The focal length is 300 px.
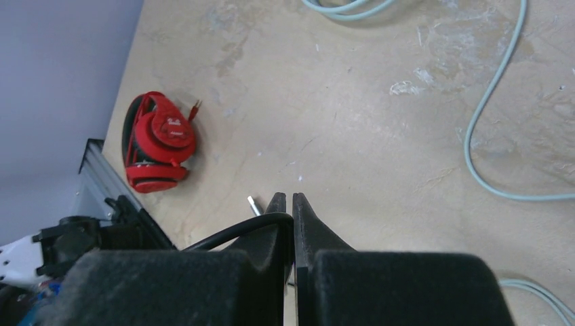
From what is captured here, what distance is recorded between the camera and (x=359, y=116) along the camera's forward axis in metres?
0.319

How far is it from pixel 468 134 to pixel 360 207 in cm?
12.5

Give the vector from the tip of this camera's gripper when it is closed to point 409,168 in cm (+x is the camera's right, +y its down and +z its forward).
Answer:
(11.7, -1.5, 14.0)

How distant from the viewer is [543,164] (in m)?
0.232

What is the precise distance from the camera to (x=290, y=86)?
1.215ft

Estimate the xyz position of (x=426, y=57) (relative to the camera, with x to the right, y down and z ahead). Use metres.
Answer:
(0.129, -0.106, 0.282)

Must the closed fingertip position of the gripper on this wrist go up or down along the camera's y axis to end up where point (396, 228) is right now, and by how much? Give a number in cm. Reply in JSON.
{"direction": "down", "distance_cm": 4.6}

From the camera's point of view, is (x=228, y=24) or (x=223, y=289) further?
(x=228, y=24)

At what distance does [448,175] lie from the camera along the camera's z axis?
0.271 metres

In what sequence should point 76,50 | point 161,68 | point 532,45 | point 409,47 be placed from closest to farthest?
point 532,45 → point 409,47 → point 161,68 → point 76,50

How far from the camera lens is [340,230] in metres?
0.330

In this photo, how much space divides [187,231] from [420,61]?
41.6 cm

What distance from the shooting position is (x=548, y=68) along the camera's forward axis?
0.759 feet

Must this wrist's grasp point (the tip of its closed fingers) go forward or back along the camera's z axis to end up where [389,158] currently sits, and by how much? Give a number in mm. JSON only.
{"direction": "forward", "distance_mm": 151}

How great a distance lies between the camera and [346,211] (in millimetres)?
327

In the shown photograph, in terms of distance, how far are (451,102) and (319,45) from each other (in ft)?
0.537

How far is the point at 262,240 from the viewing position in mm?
85

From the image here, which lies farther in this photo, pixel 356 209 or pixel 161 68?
pixel 161 68

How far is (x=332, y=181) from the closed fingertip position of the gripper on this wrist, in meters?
0.193

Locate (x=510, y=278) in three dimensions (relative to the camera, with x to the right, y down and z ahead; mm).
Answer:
(180, 92, 241)

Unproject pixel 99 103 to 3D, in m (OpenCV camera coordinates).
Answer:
(-0.432, -0.143, 0.649)

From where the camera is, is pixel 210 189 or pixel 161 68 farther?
pixel 161 68

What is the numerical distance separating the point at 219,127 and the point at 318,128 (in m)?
0.170

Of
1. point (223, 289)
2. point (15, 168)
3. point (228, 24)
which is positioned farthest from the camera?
point (15, 168)

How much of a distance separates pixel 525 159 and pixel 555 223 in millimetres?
54

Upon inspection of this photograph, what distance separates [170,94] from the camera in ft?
1.680

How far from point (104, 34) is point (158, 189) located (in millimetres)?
371
